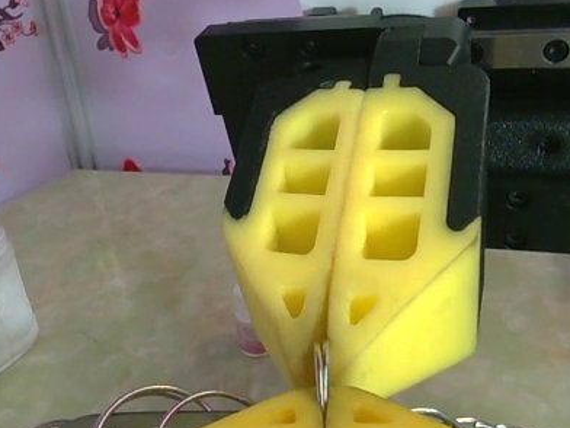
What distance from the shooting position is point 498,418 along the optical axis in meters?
0.34

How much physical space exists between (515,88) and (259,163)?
0.240ft

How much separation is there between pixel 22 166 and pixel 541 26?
2.630 ft

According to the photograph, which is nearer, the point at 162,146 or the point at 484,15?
the point at 484,15

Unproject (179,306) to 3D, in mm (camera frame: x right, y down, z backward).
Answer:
(-88, 78, -489)

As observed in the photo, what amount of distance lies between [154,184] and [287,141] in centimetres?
68.1

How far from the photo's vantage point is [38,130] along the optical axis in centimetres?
83.6

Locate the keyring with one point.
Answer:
(322, 374)

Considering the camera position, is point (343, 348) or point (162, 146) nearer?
point (343, 348)

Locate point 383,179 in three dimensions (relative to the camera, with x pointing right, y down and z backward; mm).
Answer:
(20, -7, -113)

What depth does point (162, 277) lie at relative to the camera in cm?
54.1

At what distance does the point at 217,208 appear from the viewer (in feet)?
2.23

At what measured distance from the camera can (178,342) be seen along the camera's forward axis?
1.447ft

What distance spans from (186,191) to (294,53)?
0.62 meters

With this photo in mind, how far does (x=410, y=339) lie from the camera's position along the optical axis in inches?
3.93

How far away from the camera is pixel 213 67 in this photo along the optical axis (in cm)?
15.3

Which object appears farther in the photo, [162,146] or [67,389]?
[162,146]

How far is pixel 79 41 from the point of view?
2.765 ft
